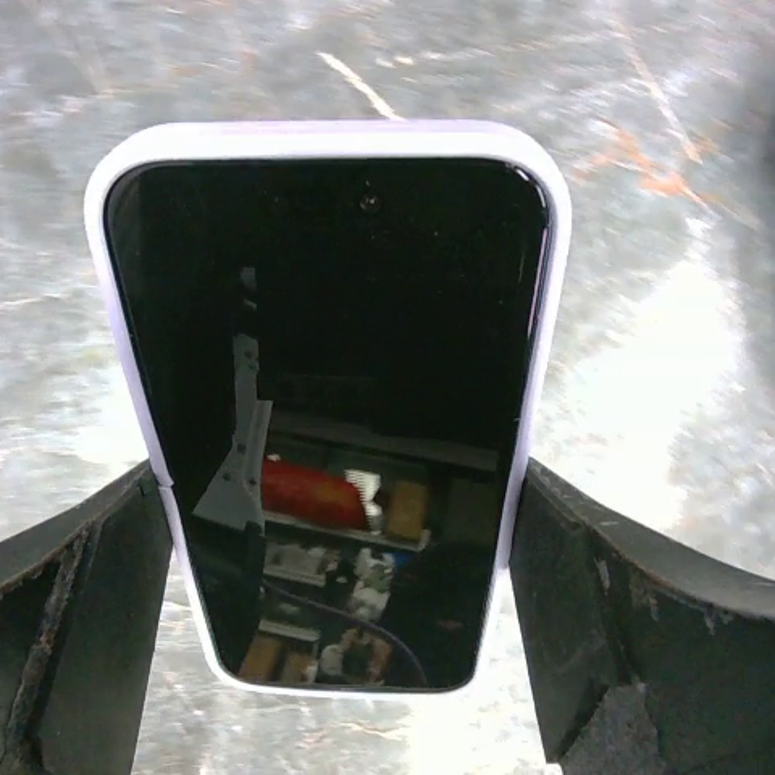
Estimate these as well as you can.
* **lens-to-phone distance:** 110 millimeters
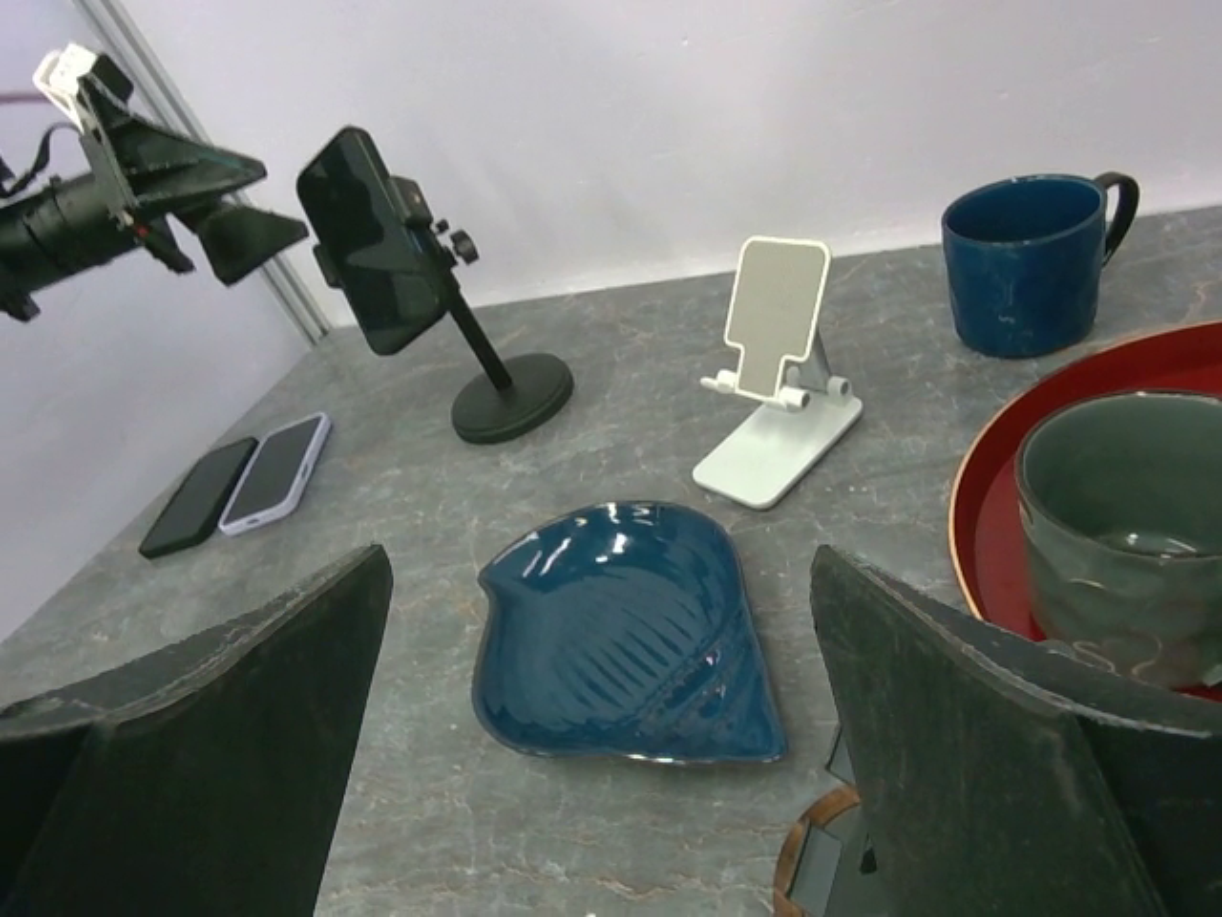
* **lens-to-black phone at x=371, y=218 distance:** 511 millimeters
